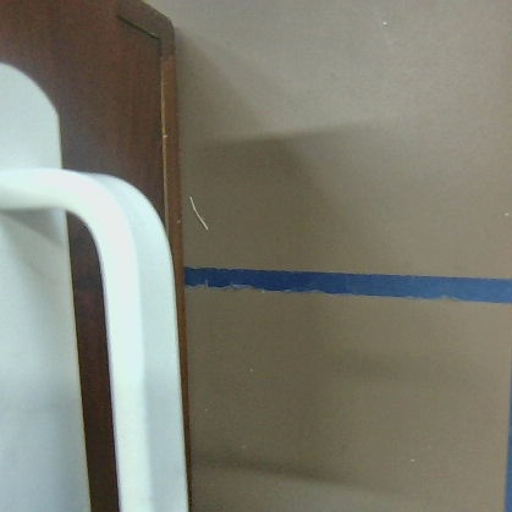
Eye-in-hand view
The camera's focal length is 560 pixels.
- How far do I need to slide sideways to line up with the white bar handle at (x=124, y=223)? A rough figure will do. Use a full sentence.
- Laterally, the white bar handle at (x=124, y=223) lies away from the gripper tips by 0.05 meters to the left.
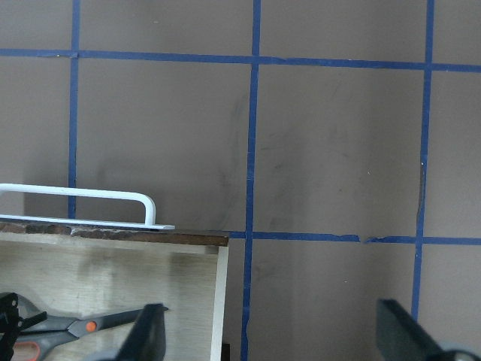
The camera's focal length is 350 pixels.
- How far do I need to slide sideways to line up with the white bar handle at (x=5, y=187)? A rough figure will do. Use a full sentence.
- Laterally, the white bar handle at (x=5, y=187) lies away from the gripper tips by 0.24 meters to the left.
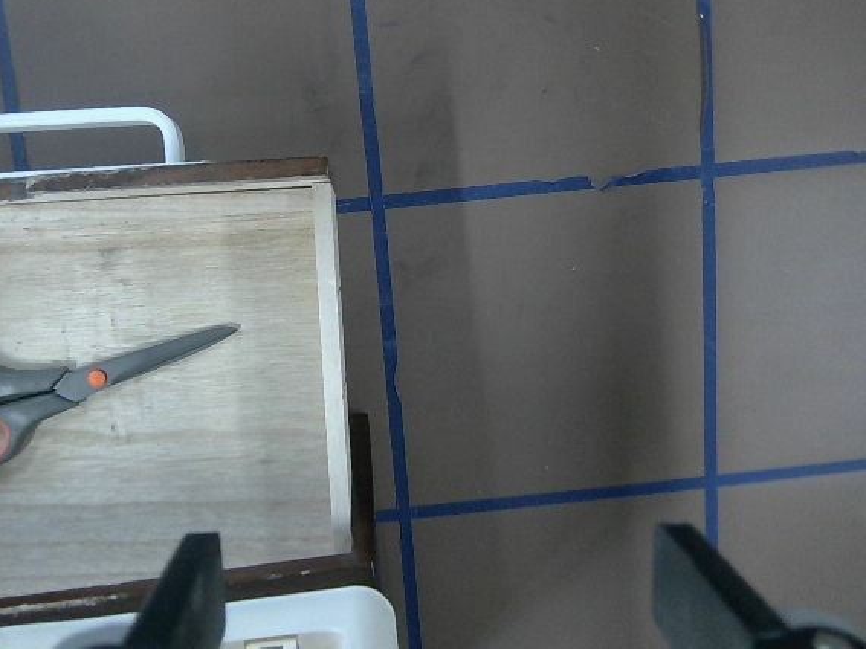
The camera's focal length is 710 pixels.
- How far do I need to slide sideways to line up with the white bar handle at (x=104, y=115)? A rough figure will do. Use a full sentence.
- Laterally, the white bar handle at (x=104, y=115) lies away from the gripper tips by 0.15 meters to the left.
